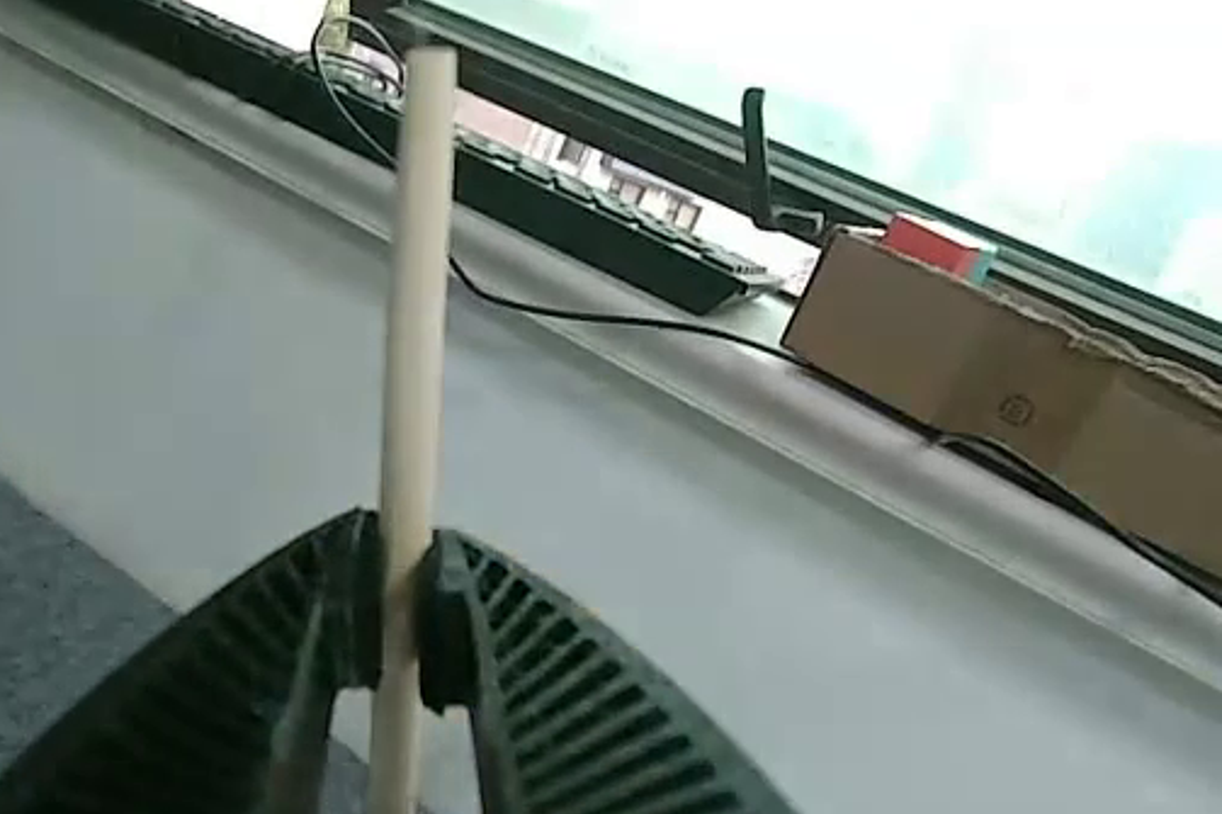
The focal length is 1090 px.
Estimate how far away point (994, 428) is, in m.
0.362
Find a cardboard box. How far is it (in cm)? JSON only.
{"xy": [982, 360], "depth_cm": 36.3}
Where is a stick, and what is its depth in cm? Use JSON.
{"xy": [421, 244], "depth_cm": 12.4}
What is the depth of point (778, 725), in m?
0.433
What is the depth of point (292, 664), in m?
0.099
